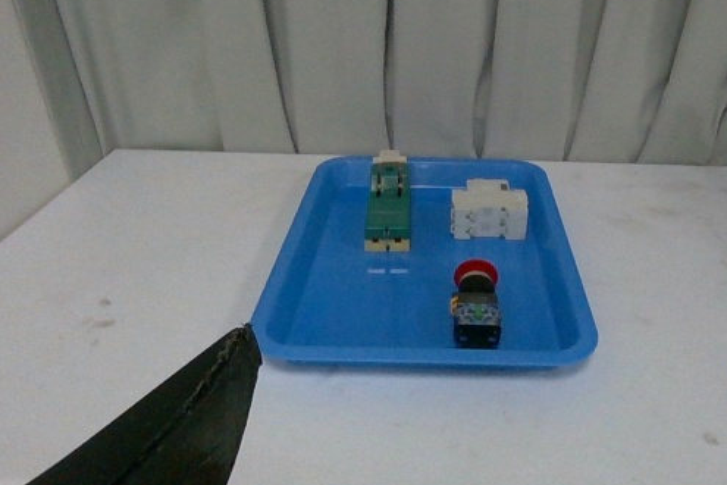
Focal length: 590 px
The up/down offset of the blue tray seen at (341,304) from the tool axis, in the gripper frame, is 0.26 m down.
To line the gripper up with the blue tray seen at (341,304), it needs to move 0.09 m left.
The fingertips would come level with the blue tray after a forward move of 0.33 m.
